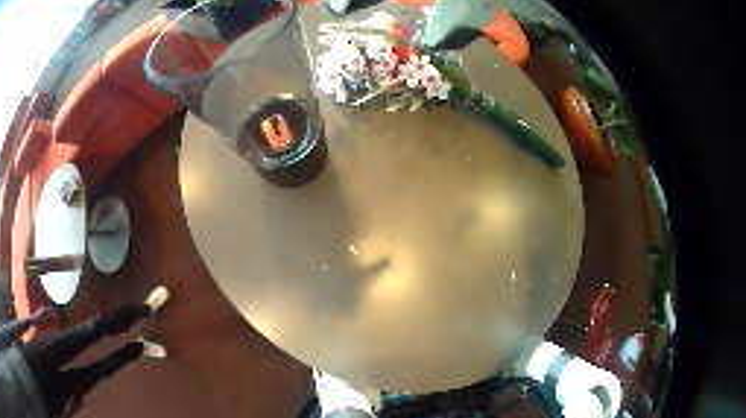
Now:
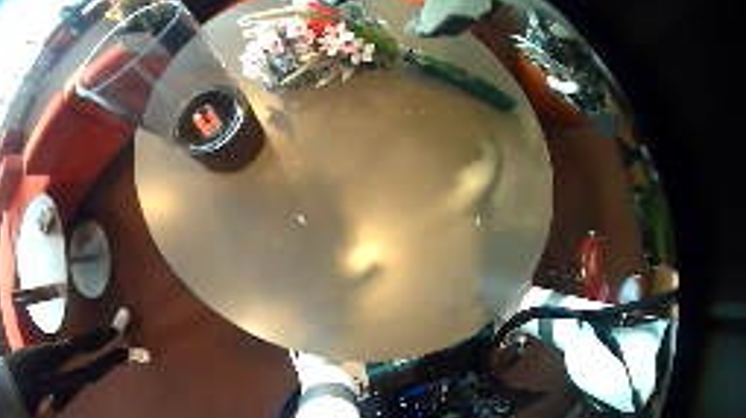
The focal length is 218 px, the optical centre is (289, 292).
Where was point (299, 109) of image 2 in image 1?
[365, 133]
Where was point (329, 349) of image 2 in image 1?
[350, 373]
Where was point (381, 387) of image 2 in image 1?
[391, 414]
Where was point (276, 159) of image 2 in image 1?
[335, 181]
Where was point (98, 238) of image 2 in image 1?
[119, 213]
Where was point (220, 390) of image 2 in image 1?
[221, 383]
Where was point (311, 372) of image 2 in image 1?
[334, 395]
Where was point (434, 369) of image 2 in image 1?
[442, 403]
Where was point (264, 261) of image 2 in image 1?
[305, 280]
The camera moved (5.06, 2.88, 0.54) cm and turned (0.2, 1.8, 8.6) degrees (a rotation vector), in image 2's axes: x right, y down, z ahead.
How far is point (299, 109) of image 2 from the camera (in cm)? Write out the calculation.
In image 1: (365, 133)
Lens distortion: too large to triangulate
Estimated depth ≈ 29.3 cm
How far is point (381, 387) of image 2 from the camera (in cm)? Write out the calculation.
In image 1: (391, 414)
Lens distortion: too large to triangulate
Estimated depth ≈ 44.7 cm
